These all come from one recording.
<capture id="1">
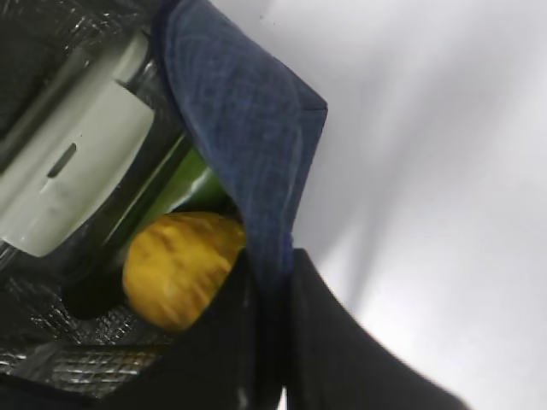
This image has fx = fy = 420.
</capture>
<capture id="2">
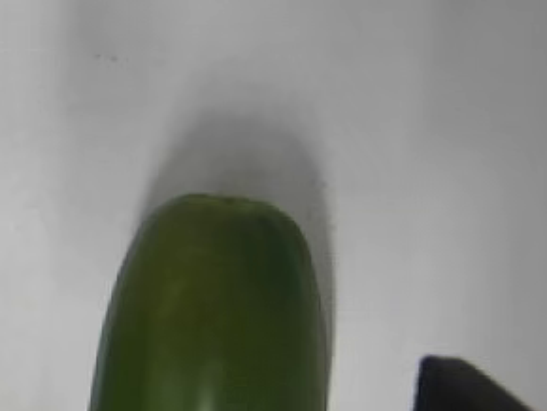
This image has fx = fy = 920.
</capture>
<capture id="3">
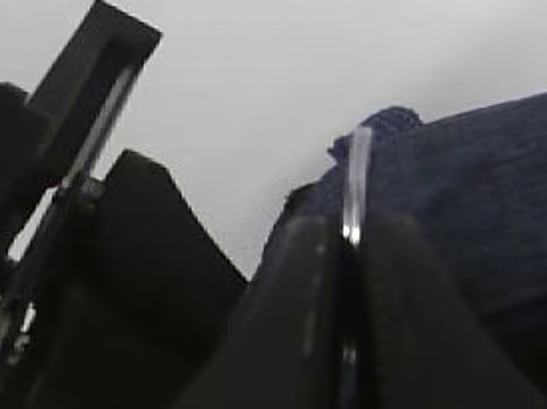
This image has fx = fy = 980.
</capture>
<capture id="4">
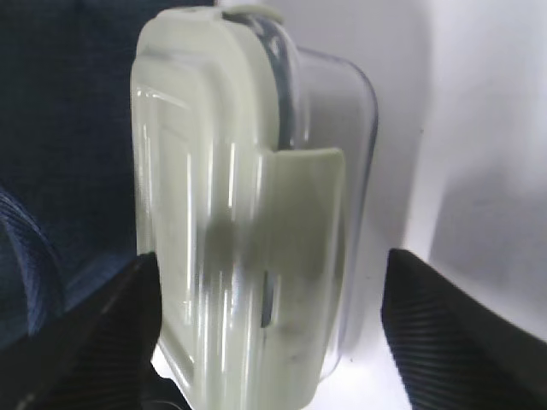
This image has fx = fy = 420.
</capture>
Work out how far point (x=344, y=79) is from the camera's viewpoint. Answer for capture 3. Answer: 44.2 centimeters.
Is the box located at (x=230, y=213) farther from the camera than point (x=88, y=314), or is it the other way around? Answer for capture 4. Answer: The box located at (x=230, y=213).
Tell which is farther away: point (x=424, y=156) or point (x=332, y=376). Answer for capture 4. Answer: Point (x=332, y=376).
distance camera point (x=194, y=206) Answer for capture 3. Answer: 42.1 centimeters.
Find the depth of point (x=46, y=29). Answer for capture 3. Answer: 49.3 centimeters.
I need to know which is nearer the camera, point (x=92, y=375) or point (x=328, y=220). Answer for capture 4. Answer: Point (x=92, y=375).
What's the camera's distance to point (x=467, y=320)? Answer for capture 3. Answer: 9.2 centimeters.
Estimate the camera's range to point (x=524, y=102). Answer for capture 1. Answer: 24.9 centimeters.
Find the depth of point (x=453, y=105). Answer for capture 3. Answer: 42.3 centimeters.
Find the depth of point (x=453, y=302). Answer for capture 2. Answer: 20.2 centimeters.
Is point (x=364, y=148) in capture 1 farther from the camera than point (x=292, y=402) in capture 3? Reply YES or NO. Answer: YES.
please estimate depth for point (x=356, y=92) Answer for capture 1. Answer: 26.9 centimeters.
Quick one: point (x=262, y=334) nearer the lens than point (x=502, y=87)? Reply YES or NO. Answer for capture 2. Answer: YES.
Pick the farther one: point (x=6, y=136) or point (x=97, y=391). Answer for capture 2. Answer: Point (x=6, y=136).
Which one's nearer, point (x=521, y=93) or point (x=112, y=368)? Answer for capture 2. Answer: Point (x=112, y=368).
